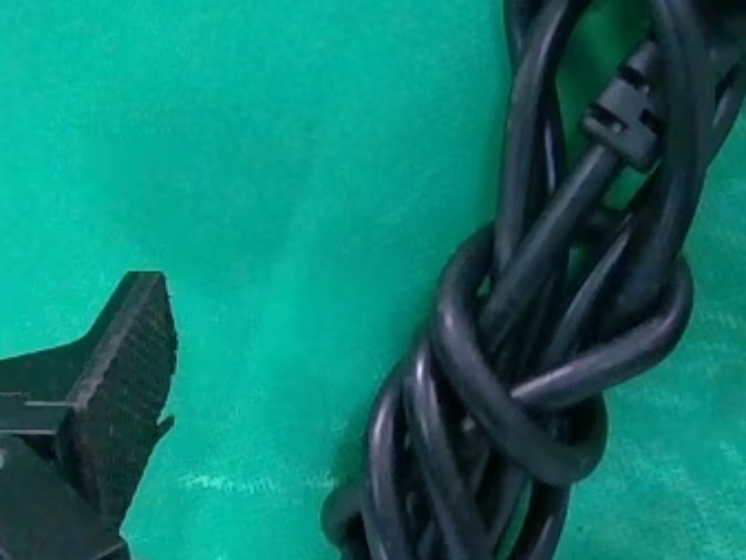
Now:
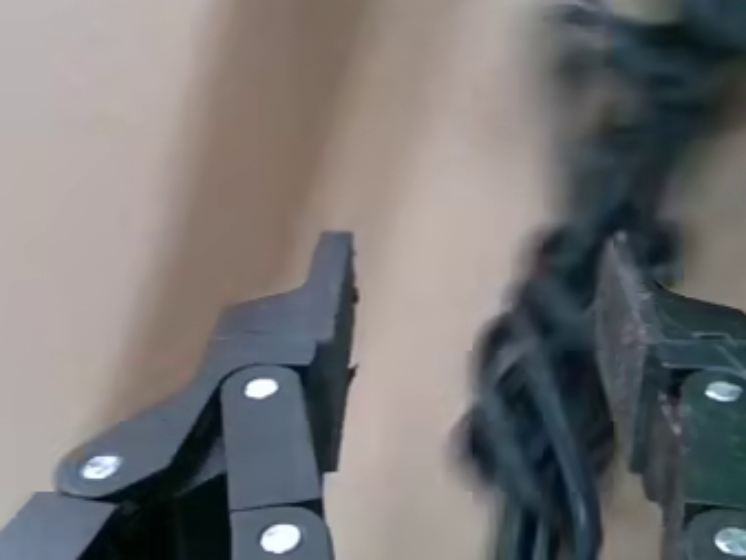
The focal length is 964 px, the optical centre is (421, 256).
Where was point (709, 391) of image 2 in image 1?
on the gripper
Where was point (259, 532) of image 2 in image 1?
on the gripper
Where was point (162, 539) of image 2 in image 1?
on the gripper
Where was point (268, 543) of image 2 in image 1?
on the gripper
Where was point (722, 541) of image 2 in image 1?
on the gripper
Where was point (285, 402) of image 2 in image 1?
on the gripper
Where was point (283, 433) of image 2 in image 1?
on the gripper
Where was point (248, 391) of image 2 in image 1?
on the gripper
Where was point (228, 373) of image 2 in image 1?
on the gripper
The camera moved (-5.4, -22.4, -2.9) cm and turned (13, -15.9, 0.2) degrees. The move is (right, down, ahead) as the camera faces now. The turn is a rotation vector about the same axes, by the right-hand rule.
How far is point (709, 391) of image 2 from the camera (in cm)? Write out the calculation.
Same point in image 1: it moves with the camera, so can't triangulate
Depth ~ 11.7 cm
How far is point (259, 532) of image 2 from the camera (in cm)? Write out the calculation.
Same point in image 1: it moves with the camera, so can't triangulate
Depth ~ 9.3 cm
